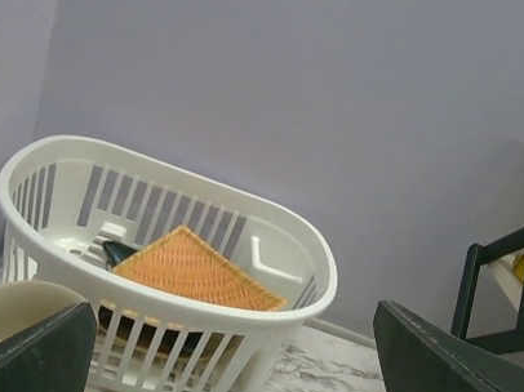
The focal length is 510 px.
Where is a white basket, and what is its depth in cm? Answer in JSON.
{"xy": [67, 186], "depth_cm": 70.2}
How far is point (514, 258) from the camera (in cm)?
70.5
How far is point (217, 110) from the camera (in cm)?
71.2
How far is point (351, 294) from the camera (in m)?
0.833
